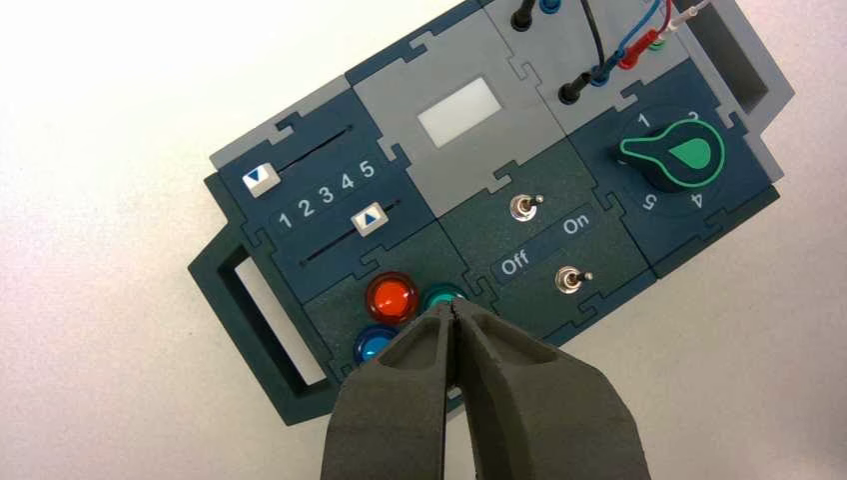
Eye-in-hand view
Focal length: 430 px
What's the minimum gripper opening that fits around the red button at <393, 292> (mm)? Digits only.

31

